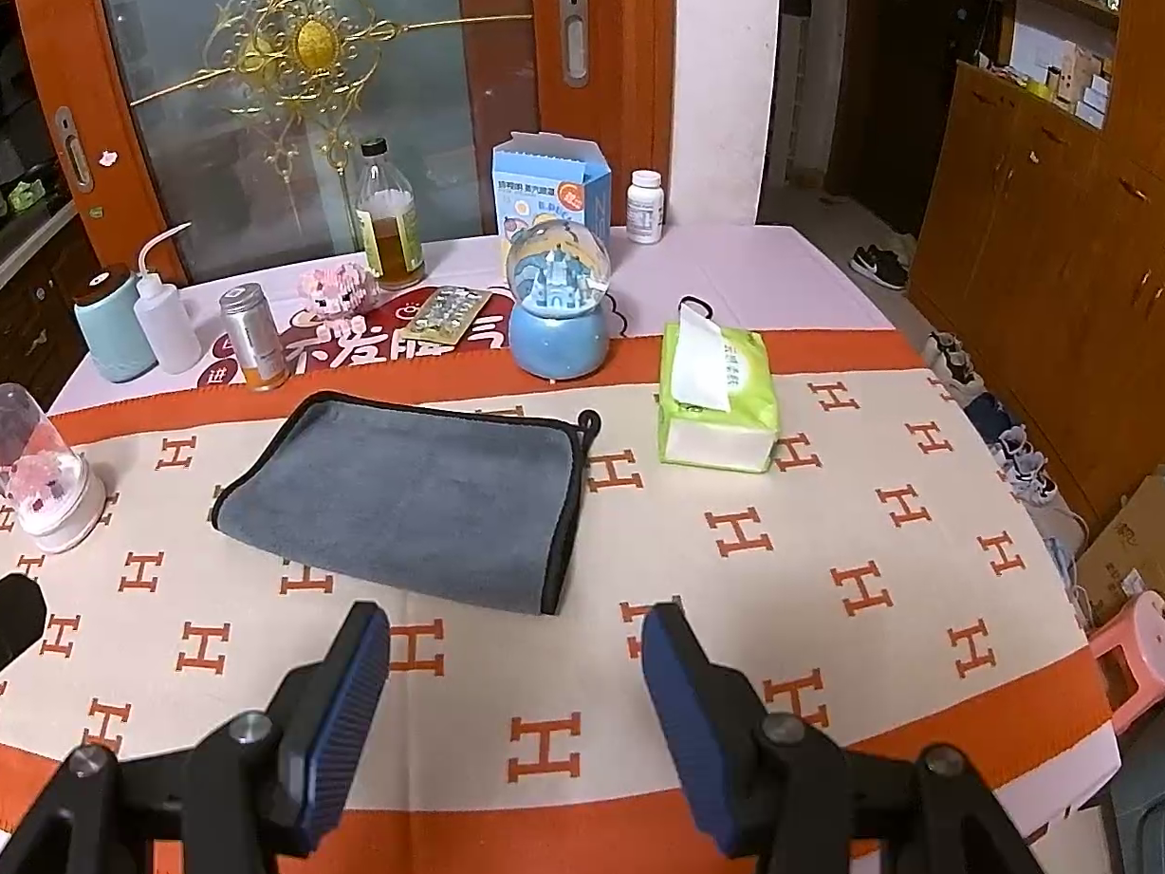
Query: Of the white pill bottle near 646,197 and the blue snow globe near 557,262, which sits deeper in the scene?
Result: The white pill bottle
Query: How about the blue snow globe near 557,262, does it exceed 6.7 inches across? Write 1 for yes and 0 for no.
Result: 0
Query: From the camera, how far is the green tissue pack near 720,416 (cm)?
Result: 45.1 centimeters
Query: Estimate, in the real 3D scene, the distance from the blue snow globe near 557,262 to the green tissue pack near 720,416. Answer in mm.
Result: 203 millimeters
